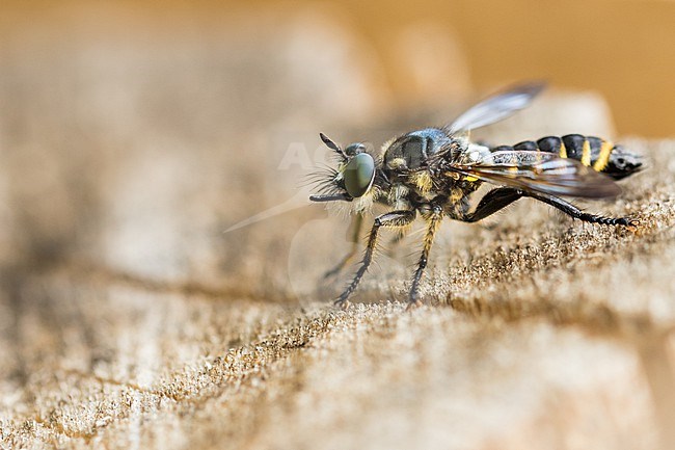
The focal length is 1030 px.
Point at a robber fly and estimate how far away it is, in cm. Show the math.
Pixel: (462, 169)
Edge pixels: (313, 201), (633, 154)
Apparent size = sqrt((633 - 313)**2 + (201 - 154)**2) = 323 px
Real size ~ 1.4 cm
Distance from the camera = focal length * real size / apparent size = 1030 * 1.4 / 323 = 4.5 cm
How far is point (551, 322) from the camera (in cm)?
3.5
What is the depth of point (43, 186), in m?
0.060
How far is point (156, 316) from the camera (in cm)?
4.7
